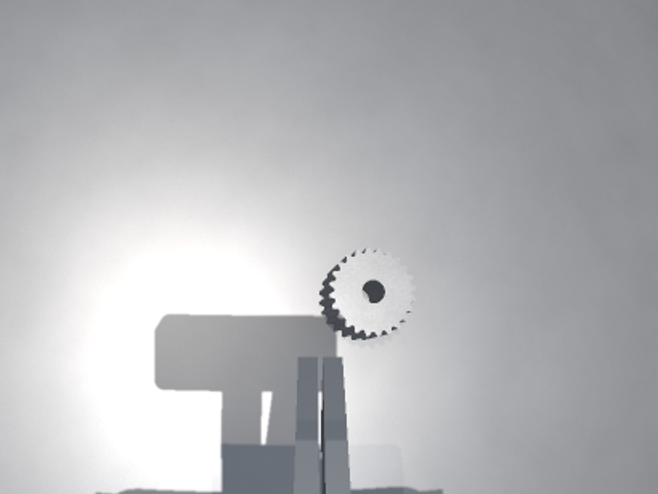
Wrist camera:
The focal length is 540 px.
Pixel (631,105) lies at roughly 273 millimeters from the camera.
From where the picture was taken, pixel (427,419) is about 210 millimeters away.
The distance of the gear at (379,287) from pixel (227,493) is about 99 millimeters.
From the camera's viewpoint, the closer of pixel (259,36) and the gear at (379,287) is the gear at (379,287).
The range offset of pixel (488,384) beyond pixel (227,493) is 30 millimeters.
